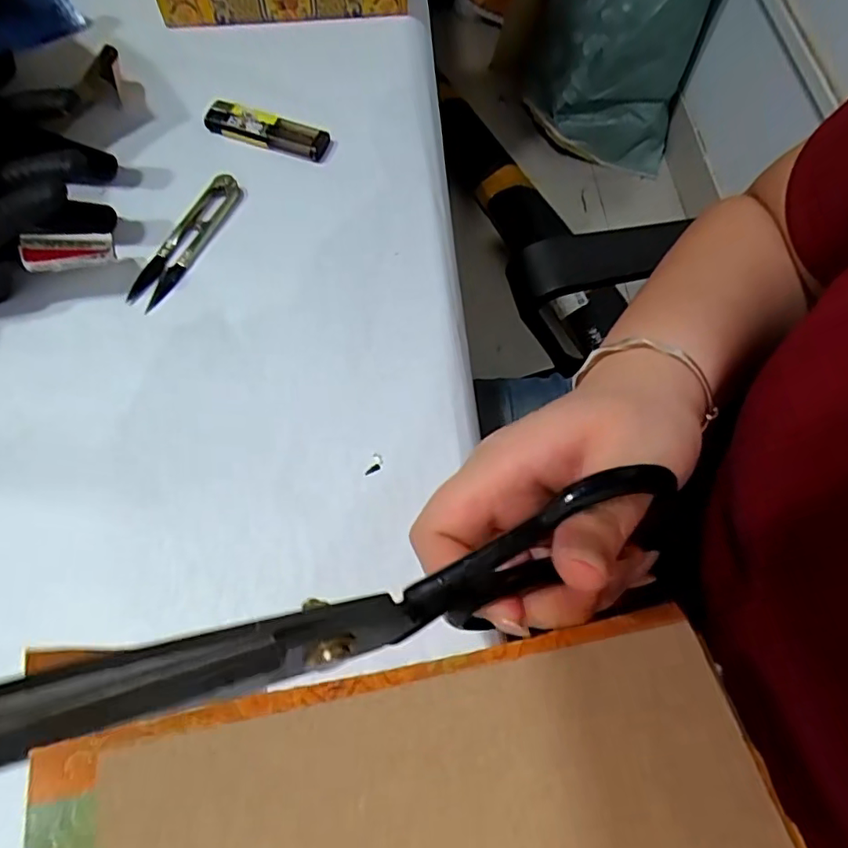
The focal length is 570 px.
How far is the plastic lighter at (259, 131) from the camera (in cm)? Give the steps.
Opposite edges: (205, 113), (328, 149)
Physical span ≈ 8.6 cm
Span in pixels = √((328 − 205)² + (149 − 113)²) = 128 px
Distance from the camera = focal length × physical span / span in pixels = 570 × 8.6 / 128 = 38.3 cm
